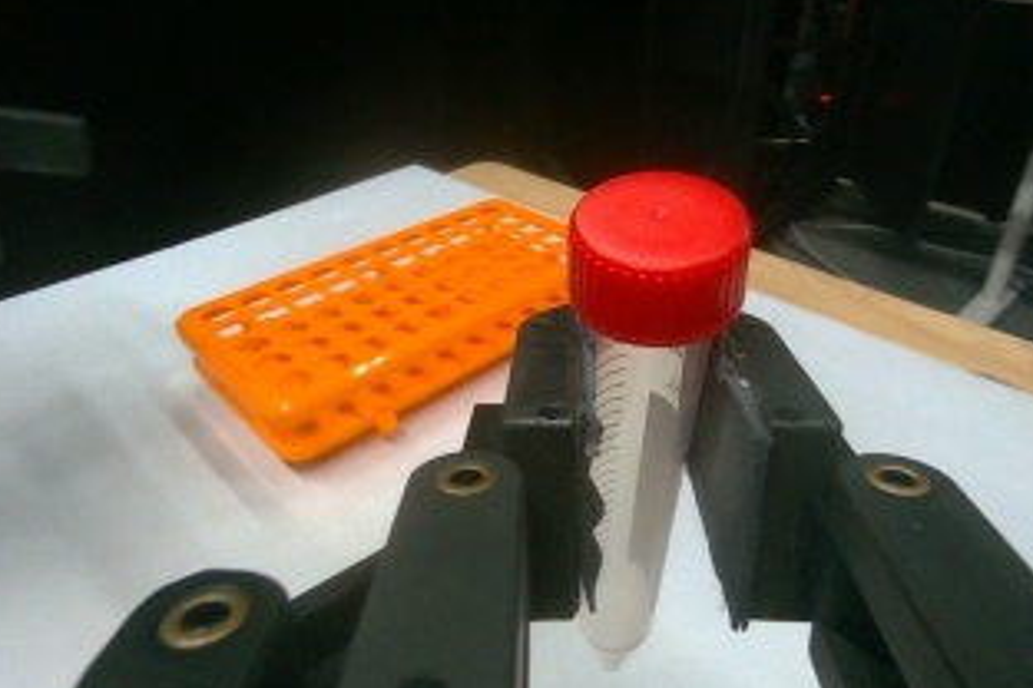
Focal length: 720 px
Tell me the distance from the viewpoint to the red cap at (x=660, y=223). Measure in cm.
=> Roughly 8.1 centimeters
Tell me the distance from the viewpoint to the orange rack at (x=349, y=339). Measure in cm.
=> Roughly 38.3 centimeters
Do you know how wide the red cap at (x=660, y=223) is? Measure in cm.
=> Roughly 1.9 centimeters
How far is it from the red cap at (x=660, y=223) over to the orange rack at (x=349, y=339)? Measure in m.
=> Roughly 0.328 meters
